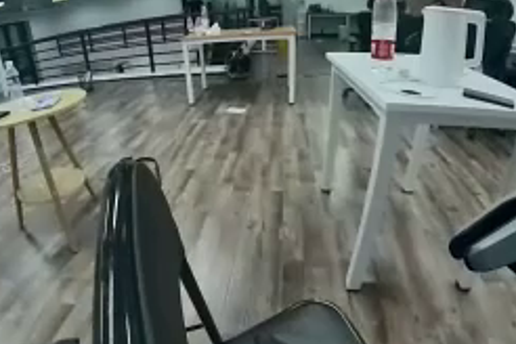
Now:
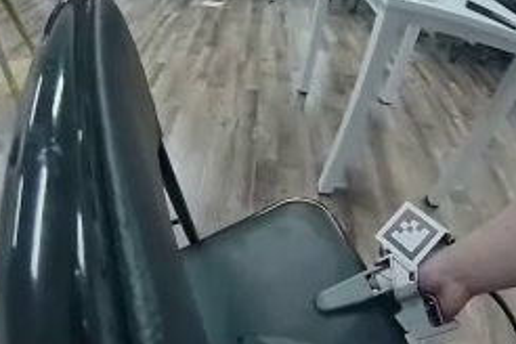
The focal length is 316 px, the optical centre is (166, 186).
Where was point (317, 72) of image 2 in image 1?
[339, 168]
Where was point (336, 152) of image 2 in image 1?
[359, 248]
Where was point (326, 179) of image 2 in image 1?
[353, 275]
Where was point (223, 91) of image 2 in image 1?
[249, 194]
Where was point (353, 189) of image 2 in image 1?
[381, 283]
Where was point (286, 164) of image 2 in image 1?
[313, 263]
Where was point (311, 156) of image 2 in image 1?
[337, 253]
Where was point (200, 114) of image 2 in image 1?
[227, 218]
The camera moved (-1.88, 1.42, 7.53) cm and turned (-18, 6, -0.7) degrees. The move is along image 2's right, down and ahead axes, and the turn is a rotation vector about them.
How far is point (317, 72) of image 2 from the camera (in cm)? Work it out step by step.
In image 1: (339, 168)
Lens distortion: too large to triangulate
Estimated depth ≈ 176.7 cm
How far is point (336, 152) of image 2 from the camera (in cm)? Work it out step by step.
In image 1: (359, 248)
Lens distortion: too large to triangulate
Estimated depth ≈ 99.2 cm
